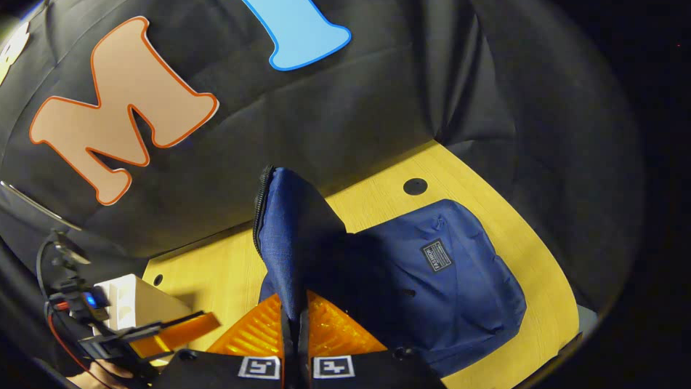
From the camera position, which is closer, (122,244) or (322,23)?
(322,23)

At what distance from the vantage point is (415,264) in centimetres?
30.6

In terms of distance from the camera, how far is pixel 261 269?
1.562 feet

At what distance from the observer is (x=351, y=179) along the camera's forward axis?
57.4 cm

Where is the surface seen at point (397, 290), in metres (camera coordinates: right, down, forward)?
(0.074, 0.144, 0.286)

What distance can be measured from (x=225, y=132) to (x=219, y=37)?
20.7 centimetres

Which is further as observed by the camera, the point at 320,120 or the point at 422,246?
the point at 320,120

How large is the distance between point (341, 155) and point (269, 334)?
459 millimetres

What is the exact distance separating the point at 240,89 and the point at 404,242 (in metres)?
0.40

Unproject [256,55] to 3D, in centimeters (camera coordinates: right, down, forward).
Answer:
(-14.0, -27.3, 31.4)

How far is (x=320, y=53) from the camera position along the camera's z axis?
349mm

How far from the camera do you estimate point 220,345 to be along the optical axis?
0.237 feet

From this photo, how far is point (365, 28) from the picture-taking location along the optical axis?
336mm

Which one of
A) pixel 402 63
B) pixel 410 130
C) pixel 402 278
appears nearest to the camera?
pixel 402 278

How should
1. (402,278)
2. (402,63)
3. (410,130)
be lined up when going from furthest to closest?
(410,130), (402,63), (402,278)

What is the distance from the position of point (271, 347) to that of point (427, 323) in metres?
0.23

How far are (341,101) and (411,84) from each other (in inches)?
6.66

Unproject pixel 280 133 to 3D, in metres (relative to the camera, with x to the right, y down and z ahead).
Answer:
(-0.124, -0.136, 0.427)

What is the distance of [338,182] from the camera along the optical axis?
56.6cm

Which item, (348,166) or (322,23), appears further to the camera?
(348,166)

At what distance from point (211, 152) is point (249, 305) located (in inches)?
14.43

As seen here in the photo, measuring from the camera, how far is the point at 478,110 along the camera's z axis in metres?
0.52

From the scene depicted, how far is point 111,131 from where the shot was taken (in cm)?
24.4
